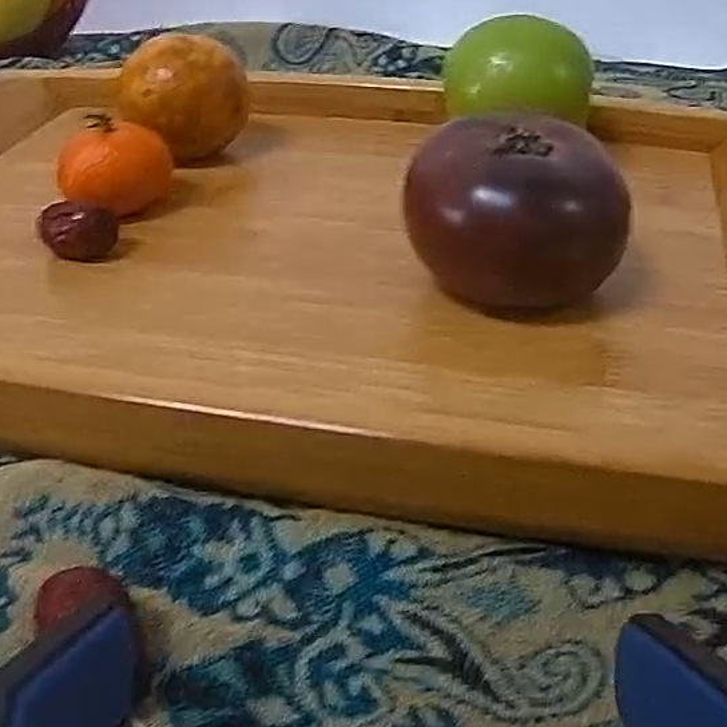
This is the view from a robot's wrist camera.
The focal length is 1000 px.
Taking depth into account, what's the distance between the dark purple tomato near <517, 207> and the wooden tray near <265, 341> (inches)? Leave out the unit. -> 3.0
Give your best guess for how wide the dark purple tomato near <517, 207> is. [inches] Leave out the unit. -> 2.4
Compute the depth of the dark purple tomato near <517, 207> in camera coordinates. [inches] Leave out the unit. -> 10.2
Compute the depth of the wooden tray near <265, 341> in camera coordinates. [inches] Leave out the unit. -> 10.6
